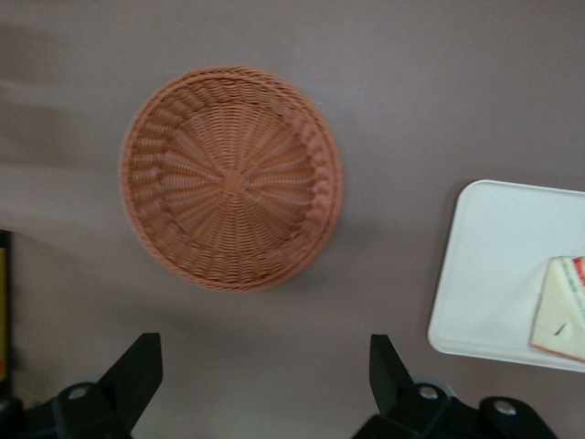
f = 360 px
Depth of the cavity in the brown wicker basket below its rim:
45 mm
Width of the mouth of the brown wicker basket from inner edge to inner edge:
274 mm
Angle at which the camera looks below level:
78°
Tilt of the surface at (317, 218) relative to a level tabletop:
55°
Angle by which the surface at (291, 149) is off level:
1°
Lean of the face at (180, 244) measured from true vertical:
39°
